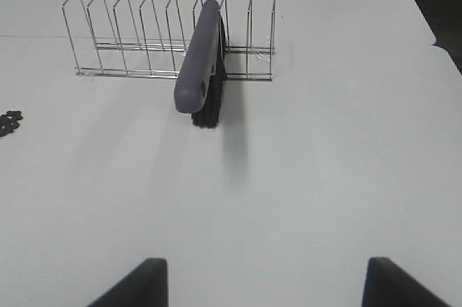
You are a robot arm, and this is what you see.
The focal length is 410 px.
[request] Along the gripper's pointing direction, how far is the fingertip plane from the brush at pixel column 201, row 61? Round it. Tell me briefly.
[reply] 0.35 m forward.
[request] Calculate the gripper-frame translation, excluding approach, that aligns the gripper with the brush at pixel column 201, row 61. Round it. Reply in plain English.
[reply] 0.06 m to the left and 0.03 m up in the gripper frame.
